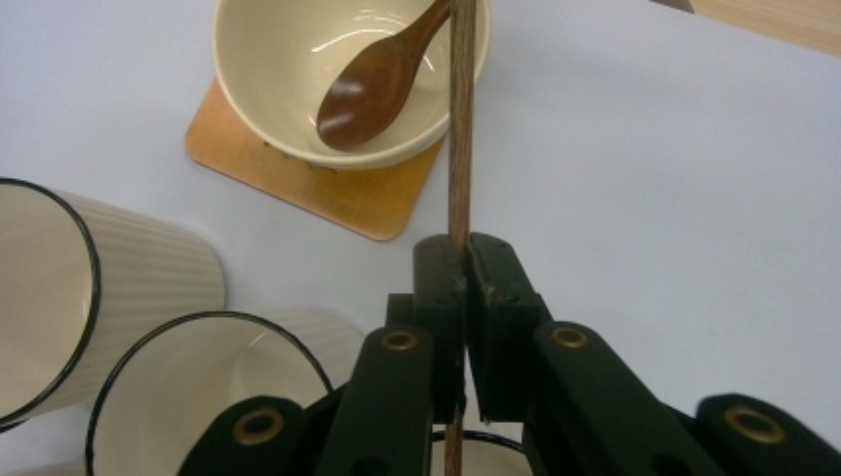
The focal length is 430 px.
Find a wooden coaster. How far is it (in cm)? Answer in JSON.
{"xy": [363, 199], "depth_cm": 24.0}
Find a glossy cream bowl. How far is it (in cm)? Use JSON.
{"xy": [288, 42], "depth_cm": 22.1}
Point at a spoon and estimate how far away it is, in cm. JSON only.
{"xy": [363, 102], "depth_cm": 21.7}
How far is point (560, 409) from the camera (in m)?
0.06
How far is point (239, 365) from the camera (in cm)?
22.5
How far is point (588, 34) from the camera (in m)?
0.25
